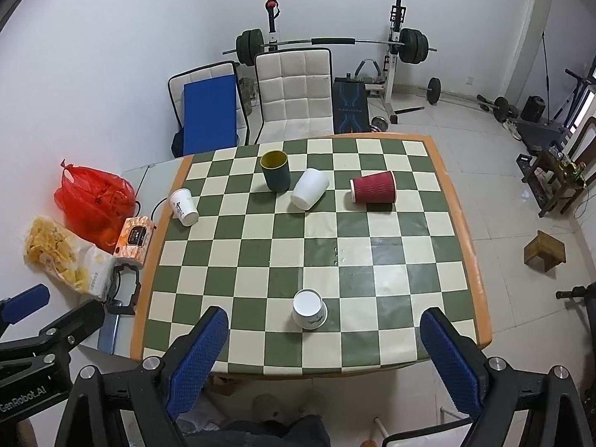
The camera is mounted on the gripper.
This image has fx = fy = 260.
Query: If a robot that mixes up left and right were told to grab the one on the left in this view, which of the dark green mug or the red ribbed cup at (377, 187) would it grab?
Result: The red ribbed cup.
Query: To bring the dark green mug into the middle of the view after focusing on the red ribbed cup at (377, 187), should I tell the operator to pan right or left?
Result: Left.
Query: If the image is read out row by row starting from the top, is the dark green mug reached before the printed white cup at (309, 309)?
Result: Yes.
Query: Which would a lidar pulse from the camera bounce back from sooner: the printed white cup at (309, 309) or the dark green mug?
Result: The printed white cup.
